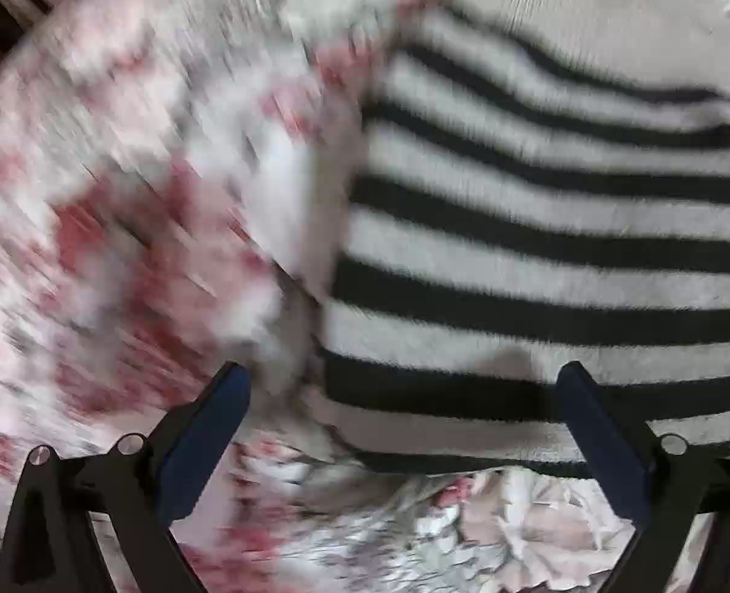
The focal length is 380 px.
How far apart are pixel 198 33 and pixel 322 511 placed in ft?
0.96

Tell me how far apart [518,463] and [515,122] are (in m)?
0.14

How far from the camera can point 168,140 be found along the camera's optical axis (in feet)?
0.62

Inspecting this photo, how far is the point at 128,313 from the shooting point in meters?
0.18

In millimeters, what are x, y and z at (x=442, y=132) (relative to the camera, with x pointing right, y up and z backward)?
(31, 68, -142)

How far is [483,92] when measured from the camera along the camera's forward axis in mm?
142

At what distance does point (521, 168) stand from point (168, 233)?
0.585 feet

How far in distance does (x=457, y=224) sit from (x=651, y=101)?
4.91 inches

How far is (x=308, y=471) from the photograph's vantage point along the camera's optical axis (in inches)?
5.85

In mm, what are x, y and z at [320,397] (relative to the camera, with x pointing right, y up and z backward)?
(-19, -41, -150)

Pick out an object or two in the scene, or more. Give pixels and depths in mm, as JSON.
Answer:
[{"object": "floral bedsheet", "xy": [103, 259], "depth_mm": 187}]

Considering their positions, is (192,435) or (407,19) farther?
(407,19)

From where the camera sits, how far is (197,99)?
0.618 feet

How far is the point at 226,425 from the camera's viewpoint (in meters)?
0.10

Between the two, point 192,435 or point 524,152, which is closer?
point 192,435

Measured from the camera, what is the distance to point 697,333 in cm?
11.2

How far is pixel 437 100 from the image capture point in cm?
14.2

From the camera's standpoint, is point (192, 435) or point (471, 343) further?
point (471, 343)
